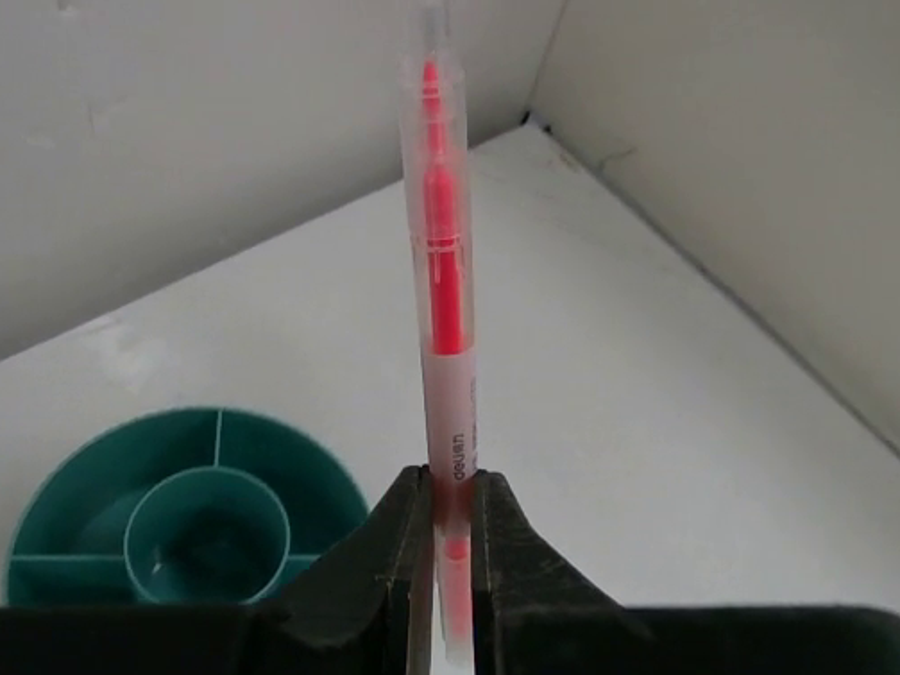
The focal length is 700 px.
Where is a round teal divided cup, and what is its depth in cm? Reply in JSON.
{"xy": [188, 505], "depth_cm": 30.9}
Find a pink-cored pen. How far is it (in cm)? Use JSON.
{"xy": [432, 79], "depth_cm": 11.5}
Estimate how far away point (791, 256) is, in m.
0.631
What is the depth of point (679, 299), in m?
0.635
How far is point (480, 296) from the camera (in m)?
0.554
